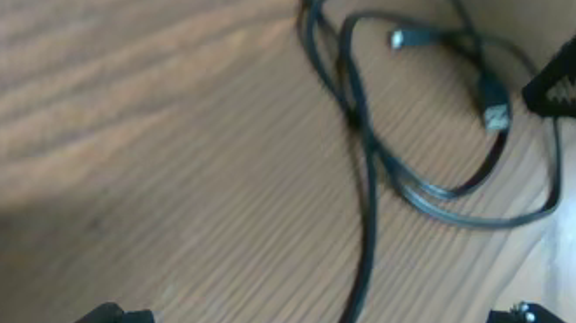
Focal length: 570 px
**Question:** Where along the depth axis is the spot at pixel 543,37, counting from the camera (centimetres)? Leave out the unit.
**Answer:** 41

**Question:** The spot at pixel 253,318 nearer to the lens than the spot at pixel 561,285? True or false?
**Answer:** true

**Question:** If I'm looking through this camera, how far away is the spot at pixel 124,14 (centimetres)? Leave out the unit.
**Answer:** 25

